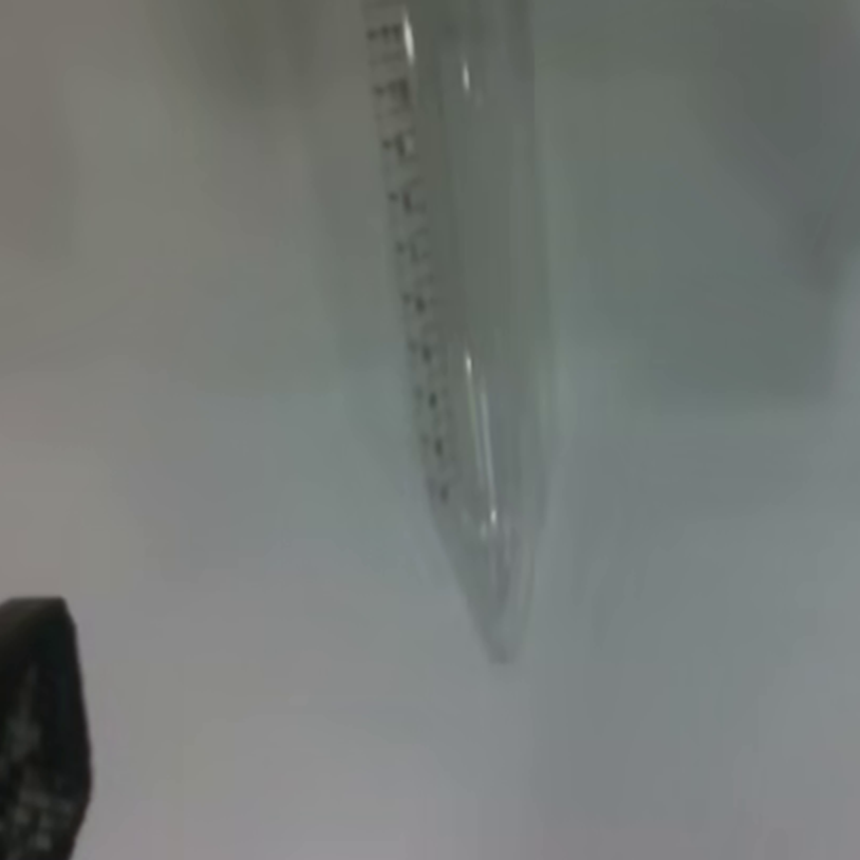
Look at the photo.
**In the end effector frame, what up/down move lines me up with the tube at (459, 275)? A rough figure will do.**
2 centimeters up

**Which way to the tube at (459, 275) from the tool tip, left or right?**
left

